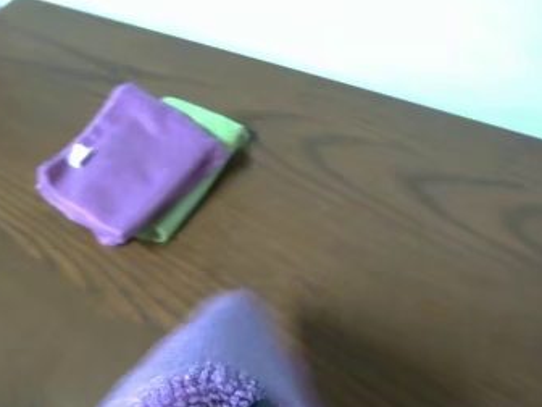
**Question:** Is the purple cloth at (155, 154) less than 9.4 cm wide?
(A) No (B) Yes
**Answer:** A

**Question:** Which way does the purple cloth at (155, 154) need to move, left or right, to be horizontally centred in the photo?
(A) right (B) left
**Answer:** A

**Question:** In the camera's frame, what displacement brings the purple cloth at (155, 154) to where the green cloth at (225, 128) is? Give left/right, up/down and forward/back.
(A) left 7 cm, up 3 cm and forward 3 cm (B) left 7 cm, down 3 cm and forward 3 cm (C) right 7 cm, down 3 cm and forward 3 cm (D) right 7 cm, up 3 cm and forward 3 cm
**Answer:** D

